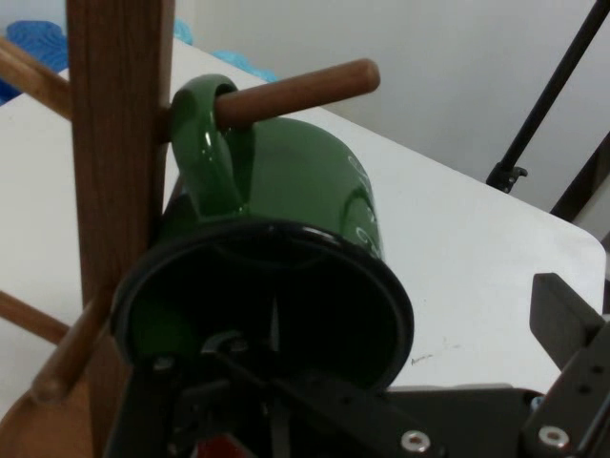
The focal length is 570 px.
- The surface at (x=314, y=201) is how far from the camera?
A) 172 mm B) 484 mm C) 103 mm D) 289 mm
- A)
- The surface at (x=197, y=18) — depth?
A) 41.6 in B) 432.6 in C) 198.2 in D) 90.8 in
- A)
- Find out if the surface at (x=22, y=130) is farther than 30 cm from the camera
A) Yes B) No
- A)
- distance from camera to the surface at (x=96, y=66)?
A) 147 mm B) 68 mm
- A)
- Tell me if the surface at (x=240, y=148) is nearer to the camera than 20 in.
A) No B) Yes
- B)
